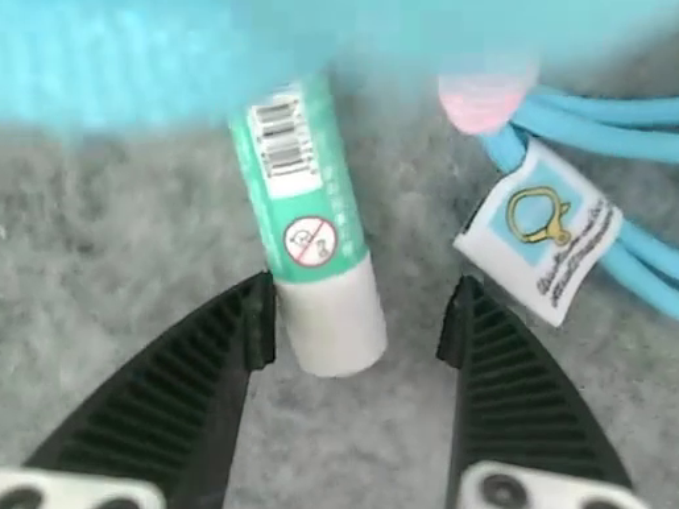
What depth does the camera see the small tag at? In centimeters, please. 12.6 cm
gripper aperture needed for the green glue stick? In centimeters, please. 2.0 cm
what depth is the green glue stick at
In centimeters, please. 11.2 cm
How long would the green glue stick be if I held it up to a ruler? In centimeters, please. 6.0 cm
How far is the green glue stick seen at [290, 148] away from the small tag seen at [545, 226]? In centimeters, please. 5.7 cm
